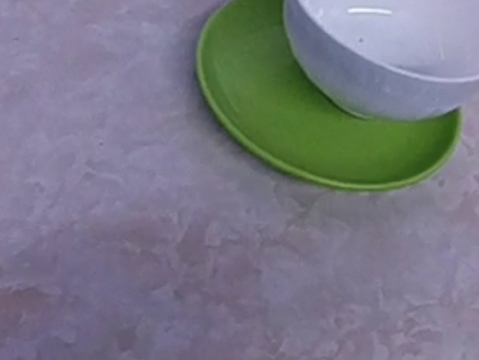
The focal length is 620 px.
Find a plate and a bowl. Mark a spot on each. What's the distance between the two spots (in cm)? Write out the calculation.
Plate: pixel (277, 107), depth: about 32.2 cm
Bowl: pixel (395, 27), depth: about 35.0 cm
Difference in the image plane: about 8.3 cm
Depth difference = 35.0 - 32.2 = 2.8 cm
Distance = sqrt(difference in the image plane^2 + depth difference^2) = sqrt(8.3^2 + 2.8^2) = 8.8 cm
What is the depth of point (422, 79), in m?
0.27
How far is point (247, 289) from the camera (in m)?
0.26
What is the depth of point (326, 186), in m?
0.29
